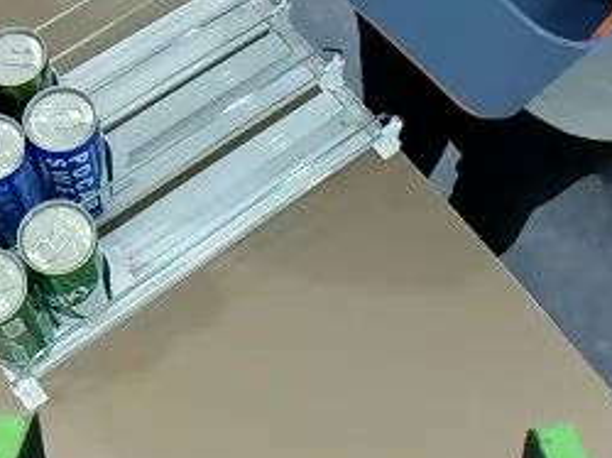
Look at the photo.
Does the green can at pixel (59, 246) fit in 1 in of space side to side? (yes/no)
no
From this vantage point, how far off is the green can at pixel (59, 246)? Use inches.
22
